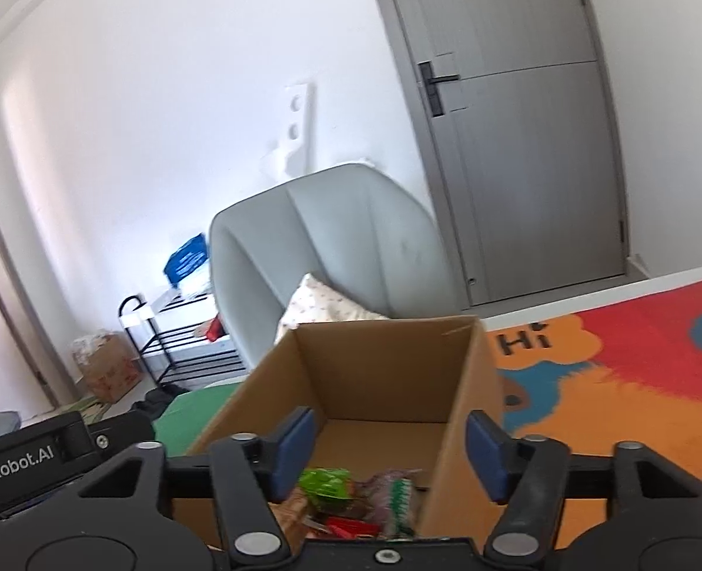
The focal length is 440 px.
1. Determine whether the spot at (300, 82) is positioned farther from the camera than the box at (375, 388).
Yes.
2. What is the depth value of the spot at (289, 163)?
1628 mm.
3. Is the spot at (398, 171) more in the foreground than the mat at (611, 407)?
No.
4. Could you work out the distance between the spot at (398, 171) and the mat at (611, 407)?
1521 mm.
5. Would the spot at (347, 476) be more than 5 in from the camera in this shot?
Yes.
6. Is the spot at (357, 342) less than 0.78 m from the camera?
Yes.
